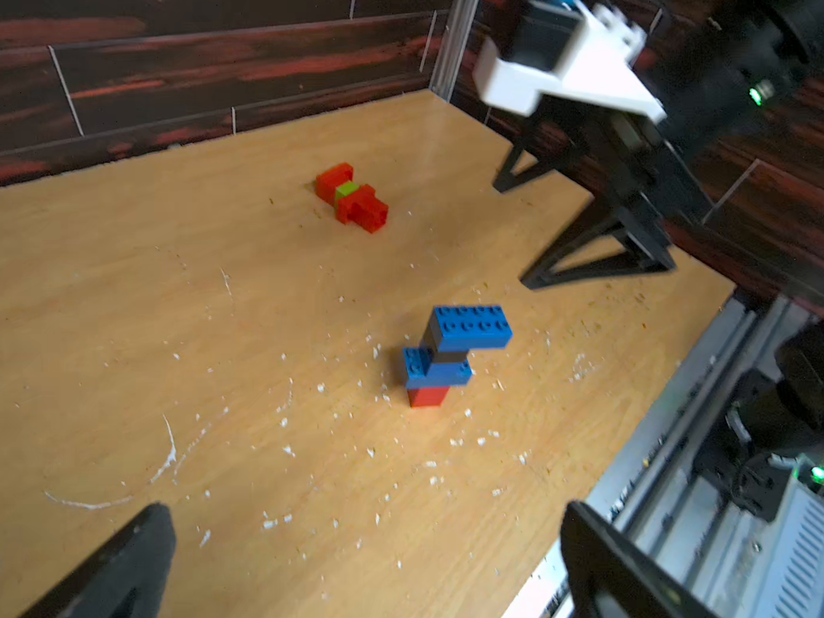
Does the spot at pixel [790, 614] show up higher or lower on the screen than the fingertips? Lower.
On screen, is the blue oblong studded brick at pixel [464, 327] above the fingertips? Yes.
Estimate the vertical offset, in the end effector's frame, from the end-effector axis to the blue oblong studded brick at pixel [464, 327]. Down 8.5 centimeters.
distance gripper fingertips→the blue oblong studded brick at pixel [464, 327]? 25.5 centimeters.
